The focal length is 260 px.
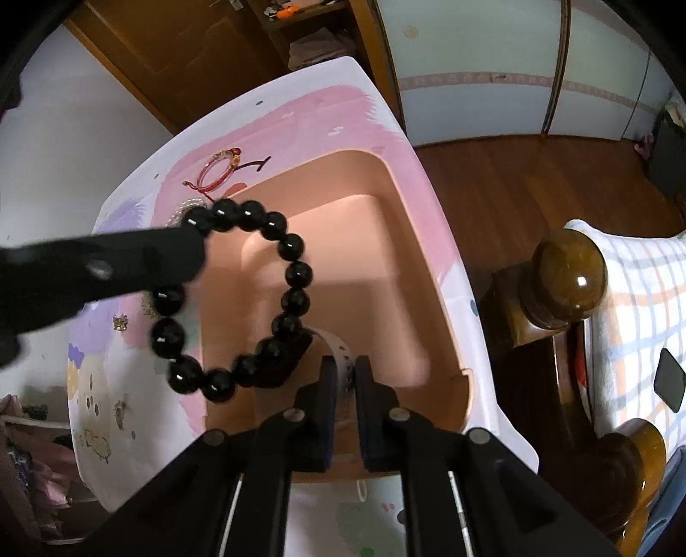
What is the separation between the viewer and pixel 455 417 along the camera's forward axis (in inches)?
3.75

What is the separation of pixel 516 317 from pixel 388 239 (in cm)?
25.7

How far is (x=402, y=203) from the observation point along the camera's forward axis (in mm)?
124

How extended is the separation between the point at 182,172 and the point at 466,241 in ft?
2.816

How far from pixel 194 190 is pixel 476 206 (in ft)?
3.075

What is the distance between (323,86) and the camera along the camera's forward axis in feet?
0.882

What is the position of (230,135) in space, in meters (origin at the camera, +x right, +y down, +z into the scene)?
(-0.156, -0.220, 0.287)

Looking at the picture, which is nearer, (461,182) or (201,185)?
(201,185)

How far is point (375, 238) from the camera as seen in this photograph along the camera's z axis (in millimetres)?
171

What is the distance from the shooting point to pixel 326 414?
0.265 feet

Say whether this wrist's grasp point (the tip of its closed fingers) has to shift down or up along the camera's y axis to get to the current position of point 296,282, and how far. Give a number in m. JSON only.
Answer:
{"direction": "up", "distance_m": 0.043}

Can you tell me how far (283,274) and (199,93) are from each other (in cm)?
166.8

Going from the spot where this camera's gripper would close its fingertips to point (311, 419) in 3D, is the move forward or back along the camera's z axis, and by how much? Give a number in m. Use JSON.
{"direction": "back", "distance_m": 0.051}

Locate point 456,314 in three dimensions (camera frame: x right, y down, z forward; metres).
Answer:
(0.066, 0.011, 0.144)

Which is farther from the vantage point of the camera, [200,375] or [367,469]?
[200,375]

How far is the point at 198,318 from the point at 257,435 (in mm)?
94

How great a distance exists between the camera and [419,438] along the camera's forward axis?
0.065 meters

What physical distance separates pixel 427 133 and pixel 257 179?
39.74 inches

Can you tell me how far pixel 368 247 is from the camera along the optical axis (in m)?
0.171

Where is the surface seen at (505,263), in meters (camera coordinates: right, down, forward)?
(0.559, -0.110, 0.779)

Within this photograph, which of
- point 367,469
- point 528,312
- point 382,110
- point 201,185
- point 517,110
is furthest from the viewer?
point 517,110

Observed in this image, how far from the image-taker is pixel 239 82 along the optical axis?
1.055 meters

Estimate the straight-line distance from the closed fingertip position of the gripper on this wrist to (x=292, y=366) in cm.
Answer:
3.6

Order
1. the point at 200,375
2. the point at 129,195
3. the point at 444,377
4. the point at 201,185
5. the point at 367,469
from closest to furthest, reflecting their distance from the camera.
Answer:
the point at 367,469
the point at 200,375
the point at 444,377
the point at 201,185
the point at 129,195

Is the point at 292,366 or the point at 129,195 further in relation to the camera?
the point at 129,195

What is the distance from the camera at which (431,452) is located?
0.059 m

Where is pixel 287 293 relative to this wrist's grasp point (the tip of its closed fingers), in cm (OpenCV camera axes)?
(-3.1, -3.7, 0.9)
